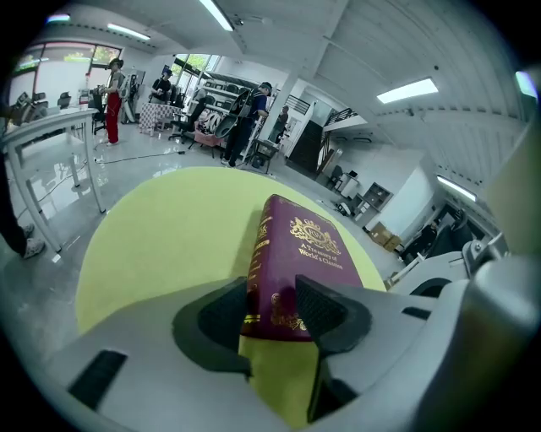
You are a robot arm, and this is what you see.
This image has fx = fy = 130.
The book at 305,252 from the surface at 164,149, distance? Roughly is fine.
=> About 2.8 m apart.
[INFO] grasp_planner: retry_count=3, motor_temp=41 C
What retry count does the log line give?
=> 3 retries
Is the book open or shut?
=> The book is shut.
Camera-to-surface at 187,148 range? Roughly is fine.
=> Around 2.2 m.
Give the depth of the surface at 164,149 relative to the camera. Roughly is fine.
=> Depth: 1.7 m.
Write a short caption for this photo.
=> A gripper reaches toward a maroon book with gold lettering on a round yellow-green surface in a busy workshop.
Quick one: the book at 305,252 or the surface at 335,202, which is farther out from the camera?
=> The surface at 335,202 is the farther one.
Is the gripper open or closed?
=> The gripper is open.
